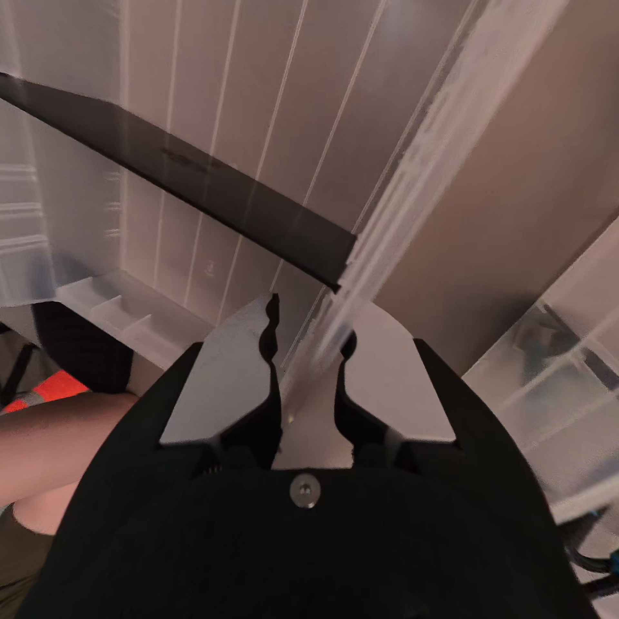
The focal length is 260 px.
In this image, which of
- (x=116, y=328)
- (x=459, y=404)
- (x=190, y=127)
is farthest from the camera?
(x=116, y=328)

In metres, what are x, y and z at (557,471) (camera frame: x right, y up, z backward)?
(0.076, -0.050, -0.080)

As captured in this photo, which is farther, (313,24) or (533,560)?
(313,24)

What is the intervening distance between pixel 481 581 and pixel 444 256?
139mm

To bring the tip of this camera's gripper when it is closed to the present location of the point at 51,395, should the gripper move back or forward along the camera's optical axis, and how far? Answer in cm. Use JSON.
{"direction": "forward", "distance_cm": 121.2}

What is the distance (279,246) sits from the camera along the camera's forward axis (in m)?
0.100

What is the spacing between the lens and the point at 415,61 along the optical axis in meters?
0.117

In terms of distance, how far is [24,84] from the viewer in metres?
0.132

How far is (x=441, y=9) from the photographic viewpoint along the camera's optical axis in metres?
0.108

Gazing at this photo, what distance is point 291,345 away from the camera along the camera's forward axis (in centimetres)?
21.5

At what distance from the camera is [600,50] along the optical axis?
9.9cm

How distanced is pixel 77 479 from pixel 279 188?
36.2 centimetres

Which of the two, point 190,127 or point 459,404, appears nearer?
point 459,404

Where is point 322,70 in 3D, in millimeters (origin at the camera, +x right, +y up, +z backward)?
(6, 120, -130)

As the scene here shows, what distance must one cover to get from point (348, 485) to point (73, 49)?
24.8 cm

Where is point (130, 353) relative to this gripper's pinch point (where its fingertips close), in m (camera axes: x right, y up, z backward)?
(-0.202, -0.057, -0.150)

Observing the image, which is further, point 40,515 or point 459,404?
point 40,515

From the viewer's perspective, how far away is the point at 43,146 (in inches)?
6.23

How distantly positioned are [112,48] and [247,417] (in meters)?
0.230

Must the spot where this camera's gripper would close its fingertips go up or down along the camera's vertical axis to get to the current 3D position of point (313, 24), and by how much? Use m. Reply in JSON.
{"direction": "up", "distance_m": 0.128}

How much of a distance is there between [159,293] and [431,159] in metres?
0.239

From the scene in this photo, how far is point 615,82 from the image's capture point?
0.101 m

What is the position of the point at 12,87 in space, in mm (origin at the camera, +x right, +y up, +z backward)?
(-140, 104, -122)

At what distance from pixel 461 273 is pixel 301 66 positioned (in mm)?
138

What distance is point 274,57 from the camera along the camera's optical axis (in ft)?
0.441

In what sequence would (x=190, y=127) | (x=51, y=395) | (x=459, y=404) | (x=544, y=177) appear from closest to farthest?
(x=459, y=404) → (x=544, y=177) → (x=190, y=127) → (x=51, y=395)

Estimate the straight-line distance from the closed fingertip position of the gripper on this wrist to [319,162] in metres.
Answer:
0.077
